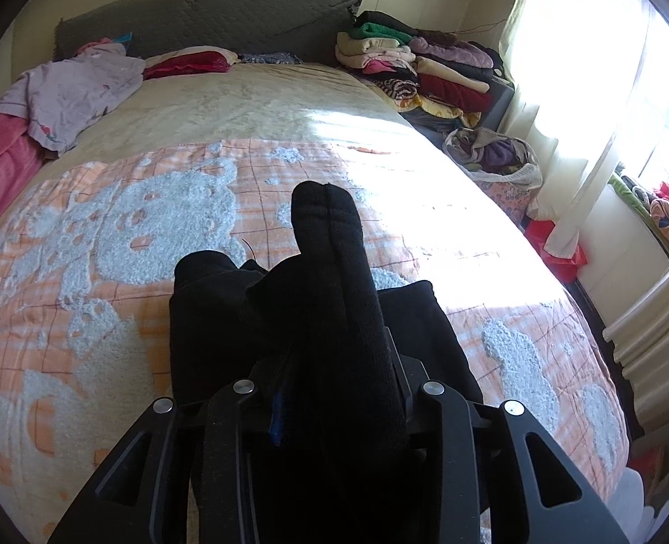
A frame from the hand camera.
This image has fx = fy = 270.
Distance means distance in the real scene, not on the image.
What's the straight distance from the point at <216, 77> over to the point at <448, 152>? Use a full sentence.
The distance from the point at <216, 77> to the point at <448, 152> is 113.9 centimetres.
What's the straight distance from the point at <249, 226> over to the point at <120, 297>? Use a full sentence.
The distance from the point at <249, 226> to the point at <120, 297> is 16.3 centimetres.
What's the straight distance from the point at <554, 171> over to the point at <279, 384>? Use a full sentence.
The distance from the point at <554, 171> to the point at <279, 384> is 163.0 centimetres.
